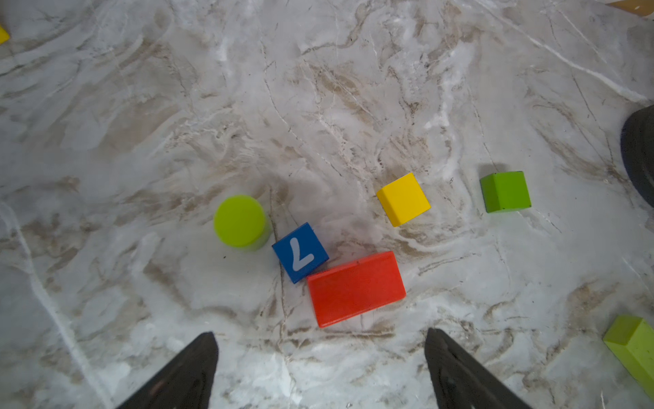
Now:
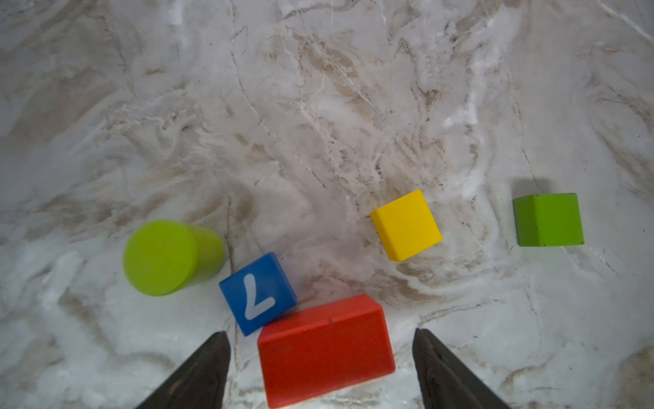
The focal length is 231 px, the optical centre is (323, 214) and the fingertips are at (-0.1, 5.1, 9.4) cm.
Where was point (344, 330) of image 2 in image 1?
[369, 269]
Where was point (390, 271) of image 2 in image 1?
[394, 235]
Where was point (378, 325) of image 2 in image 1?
[392, 264]
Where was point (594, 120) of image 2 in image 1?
[532, 120]
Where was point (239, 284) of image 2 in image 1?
[286, 245]
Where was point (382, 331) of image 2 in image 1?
[395, 268]
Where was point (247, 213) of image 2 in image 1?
[285, 197]
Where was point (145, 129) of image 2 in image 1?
[204, 138]
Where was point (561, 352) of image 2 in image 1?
[525, 290]
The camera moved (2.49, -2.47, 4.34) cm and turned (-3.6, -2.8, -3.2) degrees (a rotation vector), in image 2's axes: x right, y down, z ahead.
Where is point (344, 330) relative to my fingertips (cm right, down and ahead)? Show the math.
Same point in image 1: (369, 269)
Lens distortion: small
Without the rotation = (369, 269) rotated by (3.6, 2.8, 3.2) degrees = (377, 257)
Parallax in y = 257 − 330 = -73 px
Pixels from centre = 257 − 214 = 43 px
Depth = (focal length × move down − pixels from centre × move ahead) / parallax = (231 × (-2.47) − 43 × 4.34) / (-73) = (-570.57 − 186.62) / (-73) = -757.19 / (-73) = 10.4 cm
Right of the camera ≈ 1.0 cm
Down from the camera ≈ 4.9 cm
From the fingertips = (right, down, depth) − fingertips = (1.0, 4.9, 10.4) − (-0.1, 5.1, 9.4) = (1.1, -0.2, 1.0) cm
Between the fingers? maybe
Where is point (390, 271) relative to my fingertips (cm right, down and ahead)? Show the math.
Same point in image 1: (394, 235)
Lens distortion: small
Without the rotation = (394, 235) rotated by (3.6, 2.8, 3.2) degrees = (405, 225)
Parallax in y = 225 − 271 = -46 px
Pixels from centre = 225 − 214 = 11 px
Depth = (focal length × move down − pixels from centre × move ahead) / parallax = (231 × (-2.47) − 11 × 4.34) / (-46) = (-570.57 − 47.74) / (-46) = -618.31 / (-46) = 13.4 cm
Right of the camera ≈ 3.9 cm
Down from the camera ≈ 3.1 cm
From the fingertips = (right, down, depth) − fingertips = (3.9, 3.1, 13.4) − (-0.1, 5.1, 9.4) = (4.0, -2.0, 4.0) cm
Between the fingers? no
